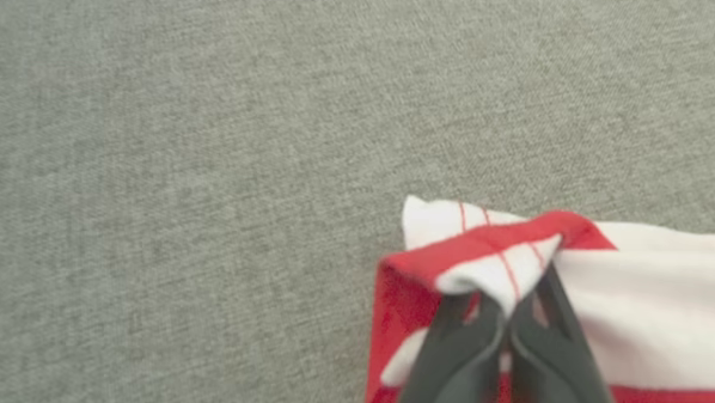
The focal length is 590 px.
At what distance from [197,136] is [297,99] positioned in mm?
26

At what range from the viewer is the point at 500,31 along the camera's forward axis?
0.175 m

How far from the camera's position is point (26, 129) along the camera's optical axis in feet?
0.535

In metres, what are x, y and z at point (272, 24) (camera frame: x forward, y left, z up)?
(0.183, 0.024, 0.052)

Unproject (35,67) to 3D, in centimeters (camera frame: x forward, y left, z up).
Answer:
(17.7, 8.5, 3.6)

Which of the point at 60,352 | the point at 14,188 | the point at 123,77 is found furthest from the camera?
the point at 123,77

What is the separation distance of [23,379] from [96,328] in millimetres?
15

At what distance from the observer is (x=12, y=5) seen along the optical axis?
197mm

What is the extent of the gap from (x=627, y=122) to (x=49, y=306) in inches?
5.63

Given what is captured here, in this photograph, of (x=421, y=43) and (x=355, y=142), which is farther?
(x=421, y=43)

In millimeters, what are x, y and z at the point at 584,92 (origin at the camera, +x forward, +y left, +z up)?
(158, -64, 31)

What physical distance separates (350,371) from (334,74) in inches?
3.35

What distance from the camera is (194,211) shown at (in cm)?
14.4

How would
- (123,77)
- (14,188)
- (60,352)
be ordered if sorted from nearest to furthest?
(60,352) < (14,188) < (123,77)

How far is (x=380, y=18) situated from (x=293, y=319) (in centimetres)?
10.0

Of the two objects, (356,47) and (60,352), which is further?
(356,47)

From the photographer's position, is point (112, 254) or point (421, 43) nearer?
point (112, 254)

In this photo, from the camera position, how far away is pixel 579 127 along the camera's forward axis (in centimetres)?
15.0

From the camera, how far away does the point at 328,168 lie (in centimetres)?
14.9

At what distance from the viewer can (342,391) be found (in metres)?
0.117

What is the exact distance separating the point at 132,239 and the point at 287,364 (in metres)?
0.047

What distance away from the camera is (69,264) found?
0.455 feet

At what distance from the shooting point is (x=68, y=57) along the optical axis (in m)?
0.179
